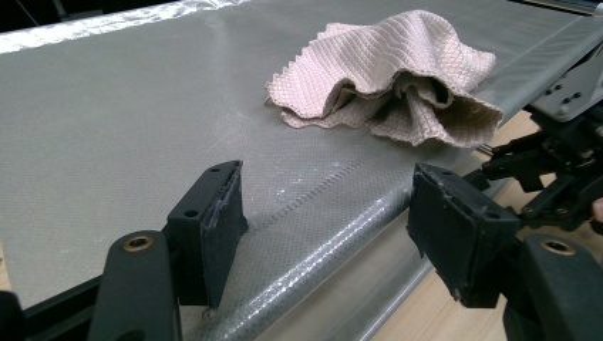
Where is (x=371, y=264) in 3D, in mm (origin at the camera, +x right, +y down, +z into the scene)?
(69, 93, 303)

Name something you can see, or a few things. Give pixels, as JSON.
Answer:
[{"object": "crumpled pink cloth", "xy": [398, 78]}, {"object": "silver mesh sheet", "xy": [107, 121]}]

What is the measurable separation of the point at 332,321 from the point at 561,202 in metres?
0.214

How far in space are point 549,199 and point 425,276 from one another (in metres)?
0.122

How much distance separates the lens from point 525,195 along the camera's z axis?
14.63 inches

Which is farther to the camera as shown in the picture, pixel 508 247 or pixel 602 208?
pixel 602 208

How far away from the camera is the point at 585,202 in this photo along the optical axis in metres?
0.240

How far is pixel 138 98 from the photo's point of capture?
22.2 centimetres

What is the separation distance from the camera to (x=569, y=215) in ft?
0.790

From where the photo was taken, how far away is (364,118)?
187 millimetres

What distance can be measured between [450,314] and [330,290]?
10.5cm

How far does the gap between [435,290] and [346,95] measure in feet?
0.683

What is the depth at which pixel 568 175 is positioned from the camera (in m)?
0.257

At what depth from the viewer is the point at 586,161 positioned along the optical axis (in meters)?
0.250

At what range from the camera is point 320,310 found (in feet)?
0.885

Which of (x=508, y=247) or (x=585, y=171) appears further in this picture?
(x=585, y=171)

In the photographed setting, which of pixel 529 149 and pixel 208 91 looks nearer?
pixel 208 91

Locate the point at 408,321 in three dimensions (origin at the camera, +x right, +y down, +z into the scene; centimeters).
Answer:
(9.2, 13.0, 26.3)
